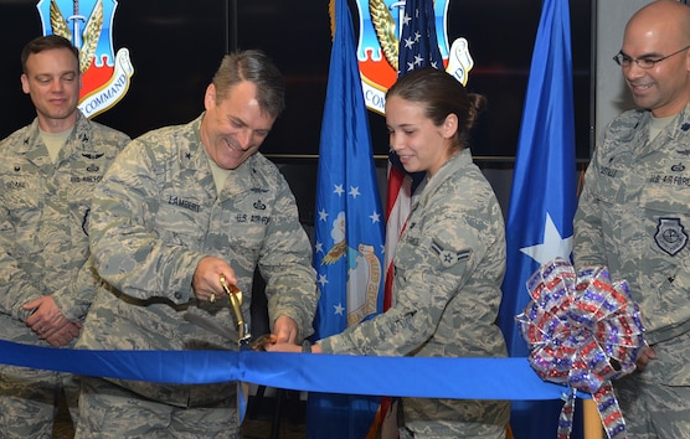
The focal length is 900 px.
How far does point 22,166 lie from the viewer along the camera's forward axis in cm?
334

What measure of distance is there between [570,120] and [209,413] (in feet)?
5.50

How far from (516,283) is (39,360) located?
169 centimetres

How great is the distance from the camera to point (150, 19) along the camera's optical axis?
453 centimetres

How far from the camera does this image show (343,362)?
6.59 ft

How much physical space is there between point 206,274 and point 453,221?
0.62 meters

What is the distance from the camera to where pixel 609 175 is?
2751 mm

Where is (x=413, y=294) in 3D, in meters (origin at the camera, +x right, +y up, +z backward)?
(0.17, -0.18, -2.18)

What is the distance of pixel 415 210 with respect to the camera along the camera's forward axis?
7.99ft

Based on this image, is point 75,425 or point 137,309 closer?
point 137,309

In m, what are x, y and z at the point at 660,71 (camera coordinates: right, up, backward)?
(0.91, 0.43, -2.58)

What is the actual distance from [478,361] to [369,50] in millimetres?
2428

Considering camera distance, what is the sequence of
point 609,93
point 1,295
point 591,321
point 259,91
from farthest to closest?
point 609,93
point 1,295
point 259,91
point 591,321

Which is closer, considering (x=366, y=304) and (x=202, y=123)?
(x=202, y=123)

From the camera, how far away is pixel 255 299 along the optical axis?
463cm

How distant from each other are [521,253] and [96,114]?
2.49 metres

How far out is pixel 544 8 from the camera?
10.9 ft

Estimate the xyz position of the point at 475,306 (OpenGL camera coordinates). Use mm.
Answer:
(338, -226, -2316)

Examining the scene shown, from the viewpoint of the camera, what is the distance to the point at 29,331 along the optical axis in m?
3.27

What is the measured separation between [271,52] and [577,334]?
2.91m

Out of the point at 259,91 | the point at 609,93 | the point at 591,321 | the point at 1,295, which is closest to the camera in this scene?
the point at 591,321

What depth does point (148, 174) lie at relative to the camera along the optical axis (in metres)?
2.44

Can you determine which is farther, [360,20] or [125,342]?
[360,20]
